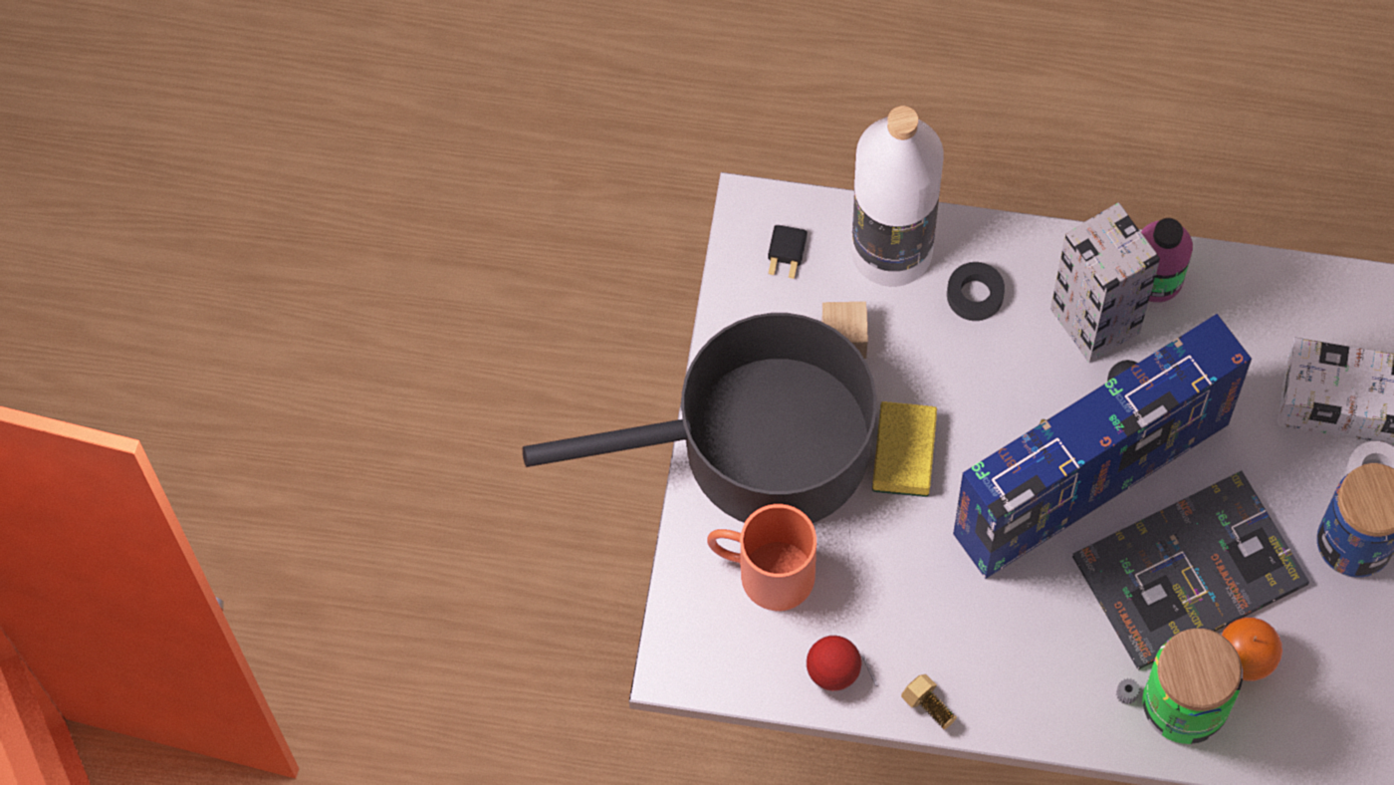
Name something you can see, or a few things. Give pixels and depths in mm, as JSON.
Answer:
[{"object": "bolt", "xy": [927, 700], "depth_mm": 3357}, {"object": "gear", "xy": [1127, 695], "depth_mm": 3357}]

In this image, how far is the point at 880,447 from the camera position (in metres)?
3.451

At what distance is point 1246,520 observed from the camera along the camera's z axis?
3.436 meters

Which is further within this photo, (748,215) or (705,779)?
(705,779)

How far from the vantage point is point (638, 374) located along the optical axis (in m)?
4.436

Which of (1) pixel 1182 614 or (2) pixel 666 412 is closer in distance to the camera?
(1) pixel 1182 614

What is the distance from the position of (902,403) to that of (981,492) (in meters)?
0.230

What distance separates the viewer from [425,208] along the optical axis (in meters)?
4.533

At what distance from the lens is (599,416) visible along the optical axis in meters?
4.414

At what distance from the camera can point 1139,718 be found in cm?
336.9

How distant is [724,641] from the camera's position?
3408mm

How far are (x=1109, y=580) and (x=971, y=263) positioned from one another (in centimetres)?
37.8

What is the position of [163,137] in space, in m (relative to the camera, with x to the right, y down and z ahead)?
(-0.737, -0.352, 4.581)

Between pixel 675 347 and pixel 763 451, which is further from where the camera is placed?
pixel 675 347

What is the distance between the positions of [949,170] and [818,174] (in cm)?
17.9

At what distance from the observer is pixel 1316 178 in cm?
452.3

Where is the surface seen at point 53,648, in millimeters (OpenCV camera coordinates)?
(-765, 303, 3938)

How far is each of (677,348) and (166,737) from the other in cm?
85.0
